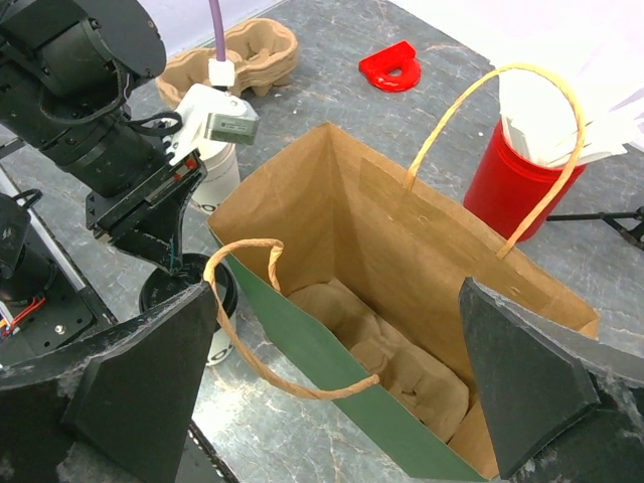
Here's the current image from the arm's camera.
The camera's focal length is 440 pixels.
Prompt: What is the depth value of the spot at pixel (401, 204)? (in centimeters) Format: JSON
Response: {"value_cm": 30.5}

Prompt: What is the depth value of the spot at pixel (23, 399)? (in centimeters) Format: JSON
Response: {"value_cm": 6.2}

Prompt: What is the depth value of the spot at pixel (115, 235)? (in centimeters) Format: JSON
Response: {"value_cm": 34.3}

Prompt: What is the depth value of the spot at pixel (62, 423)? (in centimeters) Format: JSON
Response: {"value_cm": 7.0}

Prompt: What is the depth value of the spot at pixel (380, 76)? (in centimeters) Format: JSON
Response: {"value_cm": 69.7}

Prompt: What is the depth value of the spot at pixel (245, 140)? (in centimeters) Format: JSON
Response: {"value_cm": 34.8}

